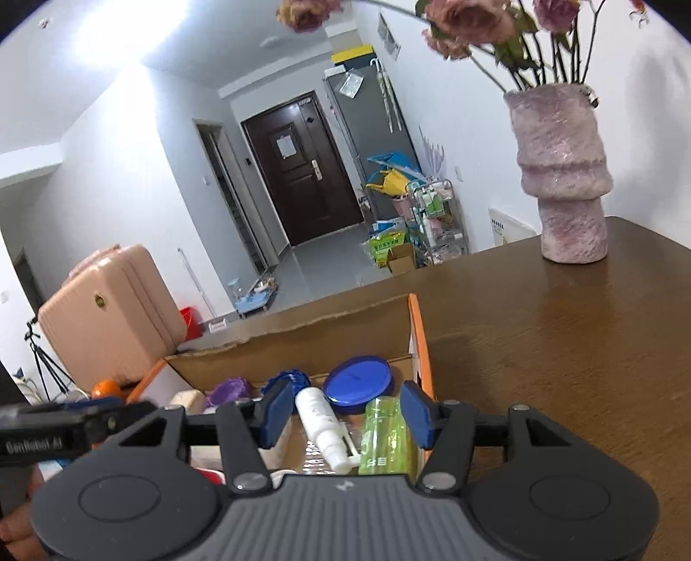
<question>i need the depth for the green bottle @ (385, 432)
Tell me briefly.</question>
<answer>21.1 centimetres.</answer>
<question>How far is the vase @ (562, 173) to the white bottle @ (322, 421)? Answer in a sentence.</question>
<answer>They're about 37.6 centimetres apart.</answer>
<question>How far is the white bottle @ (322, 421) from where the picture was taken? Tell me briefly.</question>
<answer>Roughly 24.3 centimetres from the viewpoint.</answer>
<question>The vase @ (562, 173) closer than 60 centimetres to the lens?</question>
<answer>Yep</answer>
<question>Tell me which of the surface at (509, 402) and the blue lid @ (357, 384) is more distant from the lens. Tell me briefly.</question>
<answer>Looks like the blue lid @ (357, 384).</answer>
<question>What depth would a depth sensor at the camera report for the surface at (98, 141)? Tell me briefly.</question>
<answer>Depth: 203.7 centimetres.</answer>
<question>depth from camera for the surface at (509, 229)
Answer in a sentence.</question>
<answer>It's 108.1 centimetres away.</answer>
